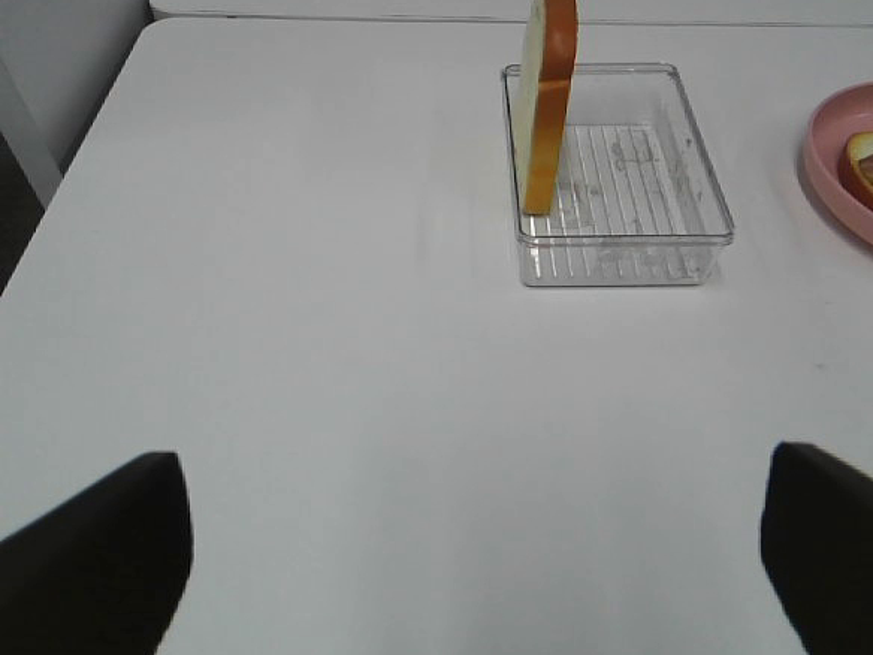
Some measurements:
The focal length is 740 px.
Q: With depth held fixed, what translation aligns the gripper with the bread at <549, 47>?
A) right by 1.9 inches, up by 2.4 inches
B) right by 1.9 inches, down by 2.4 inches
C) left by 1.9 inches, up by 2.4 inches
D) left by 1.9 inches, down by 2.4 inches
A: A) right by 1.9 inches, up by 2.4 inches
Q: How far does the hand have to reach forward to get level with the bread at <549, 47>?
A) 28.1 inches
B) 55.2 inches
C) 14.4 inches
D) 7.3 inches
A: C) 14.4 inches
